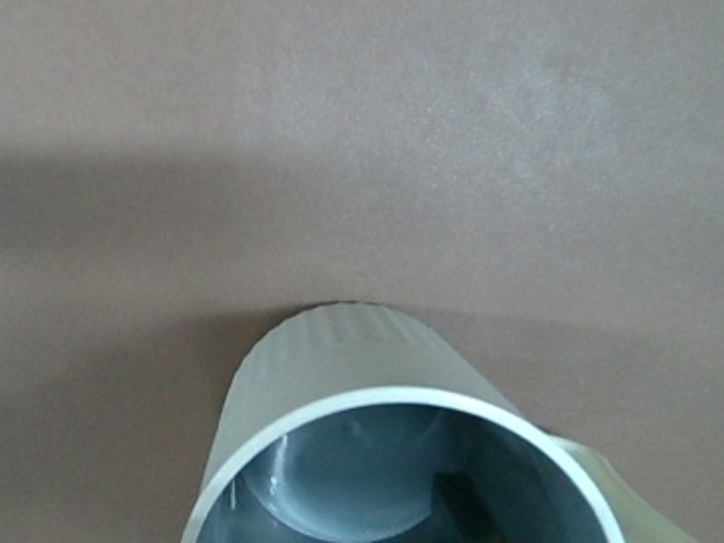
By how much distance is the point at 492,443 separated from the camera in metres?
0.219

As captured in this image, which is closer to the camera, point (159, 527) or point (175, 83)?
point (175, 83)

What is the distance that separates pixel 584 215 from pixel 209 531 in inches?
5.37

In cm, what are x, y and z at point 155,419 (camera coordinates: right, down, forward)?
(-6.2, 4.4, 23.0)

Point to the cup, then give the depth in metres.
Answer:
[382, 517], 0.240 metres

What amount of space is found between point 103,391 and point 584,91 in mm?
165

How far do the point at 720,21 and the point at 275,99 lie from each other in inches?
5.01

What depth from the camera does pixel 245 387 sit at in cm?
18.8

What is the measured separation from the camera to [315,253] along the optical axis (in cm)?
22.6

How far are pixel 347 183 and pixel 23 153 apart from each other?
95mm

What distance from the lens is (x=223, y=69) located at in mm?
215

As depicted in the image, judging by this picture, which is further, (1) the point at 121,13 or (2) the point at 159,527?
(2) the point at 159,527

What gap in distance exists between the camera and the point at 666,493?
249 mm

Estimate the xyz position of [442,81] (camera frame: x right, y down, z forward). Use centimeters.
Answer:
(2.2, -5.4, 22.2)

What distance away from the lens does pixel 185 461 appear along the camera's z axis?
23.3 centimetres

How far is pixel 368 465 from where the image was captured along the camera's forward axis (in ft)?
0.777

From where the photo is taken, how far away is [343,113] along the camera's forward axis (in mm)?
220
